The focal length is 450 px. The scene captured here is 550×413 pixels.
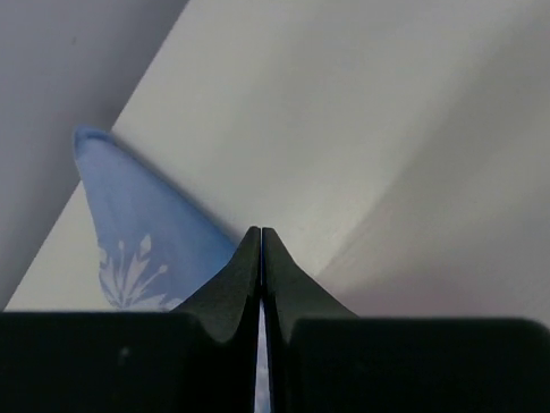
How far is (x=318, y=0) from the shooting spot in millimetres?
298

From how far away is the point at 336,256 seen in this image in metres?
0.295

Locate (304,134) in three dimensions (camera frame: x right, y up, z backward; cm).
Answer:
(2.0, 5.0, -30.5)

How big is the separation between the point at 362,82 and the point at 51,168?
33.8cm

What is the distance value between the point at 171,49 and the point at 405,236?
9.55 inches

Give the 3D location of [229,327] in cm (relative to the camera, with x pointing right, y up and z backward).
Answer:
(-0.7, -2.0, -7.4)

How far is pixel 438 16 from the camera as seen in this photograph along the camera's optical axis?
0.847 ft

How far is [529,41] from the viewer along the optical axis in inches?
9.27

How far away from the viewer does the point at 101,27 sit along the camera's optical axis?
0.380m

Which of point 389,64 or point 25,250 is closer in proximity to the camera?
point 389,64

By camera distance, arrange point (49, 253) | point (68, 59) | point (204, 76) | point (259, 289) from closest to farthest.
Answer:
point (259, 289) < point (204, 76) < point (68, 59) < point (49, 253)

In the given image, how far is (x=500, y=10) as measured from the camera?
24.2cm

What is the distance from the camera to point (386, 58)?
275 millimetres

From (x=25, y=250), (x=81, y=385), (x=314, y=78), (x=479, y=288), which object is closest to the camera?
(x=81, y=385)

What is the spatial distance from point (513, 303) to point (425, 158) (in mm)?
93

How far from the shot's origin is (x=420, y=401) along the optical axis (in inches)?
1.25

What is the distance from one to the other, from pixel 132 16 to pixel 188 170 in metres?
0.156

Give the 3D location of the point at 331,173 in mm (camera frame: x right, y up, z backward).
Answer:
(37, 22, -295)

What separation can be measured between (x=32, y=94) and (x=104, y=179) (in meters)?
0.097

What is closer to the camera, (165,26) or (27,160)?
(165,26)

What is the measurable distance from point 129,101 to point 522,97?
1.011 ft

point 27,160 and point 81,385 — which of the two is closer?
point 81,385

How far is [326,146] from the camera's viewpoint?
0.297 metres
